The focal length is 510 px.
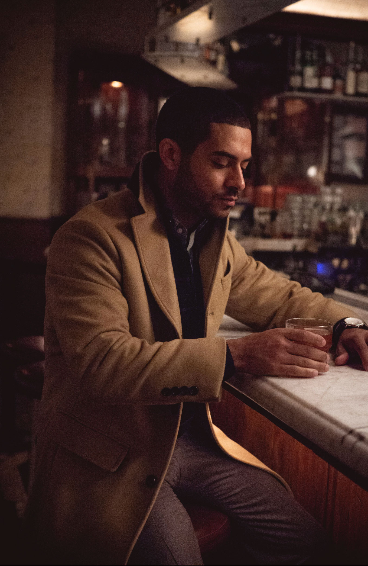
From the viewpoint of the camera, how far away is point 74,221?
1242mm

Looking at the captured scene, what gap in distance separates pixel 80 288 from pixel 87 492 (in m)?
0.45

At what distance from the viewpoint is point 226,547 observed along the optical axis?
4.20 feet

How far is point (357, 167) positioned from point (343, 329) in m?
5.31

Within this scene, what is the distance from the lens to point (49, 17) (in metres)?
5.34

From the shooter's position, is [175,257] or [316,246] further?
[316,246]

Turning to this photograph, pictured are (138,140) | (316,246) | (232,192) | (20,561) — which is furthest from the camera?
(138,140)

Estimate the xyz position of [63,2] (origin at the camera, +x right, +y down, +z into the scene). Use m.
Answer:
(-1.29, -3.01, 5.51)

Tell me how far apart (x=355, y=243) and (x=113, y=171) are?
266 centimetres

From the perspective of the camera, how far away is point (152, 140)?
5.82 metres

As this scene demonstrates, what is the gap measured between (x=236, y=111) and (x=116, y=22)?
5.12 m

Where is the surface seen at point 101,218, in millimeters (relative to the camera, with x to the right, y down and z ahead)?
(-205, -159, 1270)

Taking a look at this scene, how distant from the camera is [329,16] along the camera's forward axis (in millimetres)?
4691

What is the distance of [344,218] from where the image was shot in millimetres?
5188

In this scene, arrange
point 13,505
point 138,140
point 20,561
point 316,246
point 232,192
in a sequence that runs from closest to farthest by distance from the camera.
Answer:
point 20,561, point 232,192, point 13,505, point 316,246, point 138,140

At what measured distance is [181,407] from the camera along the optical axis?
1.19 meters

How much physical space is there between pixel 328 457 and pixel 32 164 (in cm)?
520

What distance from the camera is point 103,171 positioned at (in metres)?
5.61

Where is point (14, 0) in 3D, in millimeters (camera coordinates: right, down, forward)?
(-1705, -2829, 5164)

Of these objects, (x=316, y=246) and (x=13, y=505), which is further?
(x=316, y=246)

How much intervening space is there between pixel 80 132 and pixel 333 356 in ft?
15.8

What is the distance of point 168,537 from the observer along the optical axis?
3.59 ft

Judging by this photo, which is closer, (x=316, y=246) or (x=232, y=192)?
(x=232, y=192)
